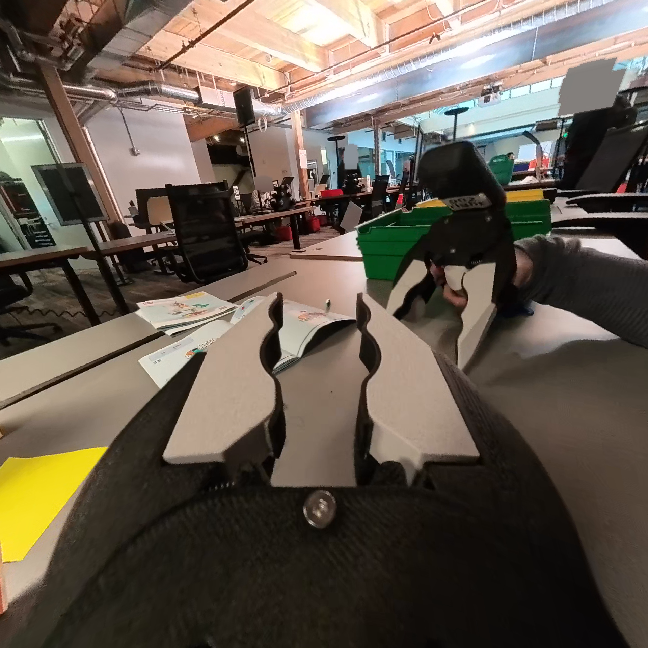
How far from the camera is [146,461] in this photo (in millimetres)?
61

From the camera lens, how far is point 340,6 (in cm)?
390.0

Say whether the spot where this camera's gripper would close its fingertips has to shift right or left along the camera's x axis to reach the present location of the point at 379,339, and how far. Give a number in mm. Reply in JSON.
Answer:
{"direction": "right", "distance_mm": 20}

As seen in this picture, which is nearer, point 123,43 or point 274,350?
point 274,350

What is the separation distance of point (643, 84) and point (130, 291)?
26.583ft

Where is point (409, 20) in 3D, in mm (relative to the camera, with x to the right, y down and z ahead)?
(1469, -5226, 4686)

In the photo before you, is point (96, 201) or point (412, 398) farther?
point (96, 201)

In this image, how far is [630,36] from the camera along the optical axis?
406.1 centimetres

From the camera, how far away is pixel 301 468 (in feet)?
0.613

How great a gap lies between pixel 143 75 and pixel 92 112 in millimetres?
1032

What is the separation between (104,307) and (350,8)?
543.6cm

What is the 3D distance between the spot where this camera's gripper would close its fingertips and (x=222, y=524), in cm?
11.7

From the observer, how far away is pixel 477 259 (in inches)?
10.17

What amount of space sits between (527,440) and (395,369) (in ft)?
0.547

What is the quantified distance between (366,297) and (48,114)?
21.942 ft

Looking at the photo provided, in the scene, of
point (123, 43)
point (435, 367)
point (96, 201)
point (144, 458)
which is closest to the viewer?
point (144, 458)

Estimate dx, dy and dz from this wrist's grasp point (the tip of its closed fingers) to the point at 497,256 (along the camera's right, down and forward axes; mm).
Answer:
(154, -45, 90)

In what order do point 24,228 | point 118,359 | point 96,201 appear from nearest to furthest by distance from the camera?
1. point 118,359
2. point 96,201
3. point 24,228

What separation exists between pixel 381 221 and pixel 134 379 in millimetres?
511

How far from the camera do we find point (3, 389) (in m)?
0.322

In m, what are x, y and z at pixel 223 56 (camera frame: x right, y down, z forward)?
(-1.840, -4.884, 4.965)

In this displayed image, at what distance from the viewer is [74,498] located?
0.185 meters

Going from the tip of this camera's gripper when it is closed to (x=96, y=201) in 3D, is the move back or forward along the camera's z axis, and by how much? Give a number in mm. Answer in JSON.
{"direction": "forward", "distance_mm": 1449}

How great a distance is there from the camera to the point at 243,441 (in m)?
0.066

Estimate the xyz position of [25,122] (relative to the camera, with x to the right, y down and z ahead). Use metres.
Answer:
(-4.719, -3.184, 4.293)

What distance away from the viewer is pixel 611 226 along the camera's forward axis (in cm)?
67.1

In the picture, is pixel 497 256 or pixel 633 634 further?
pixel 497 256
